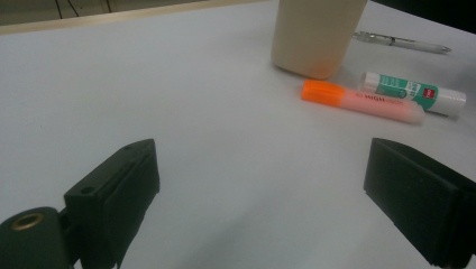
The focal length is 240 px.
Were the orange highlighter at 325,92 exchanged with an item placed at the very middle of the picture, in which direction, left or right, would the orange highlighter at 325,92 be carried? Answer: left
To tow the pen at 371,37 closer to the centre of the photo, which side of it should the rope be tied to, right or left? Answer: left
Would the pen at 371,37 have a smaller row number than the orange highlighter at 325,92 in an image array where row 0 is the top? Answer: yes
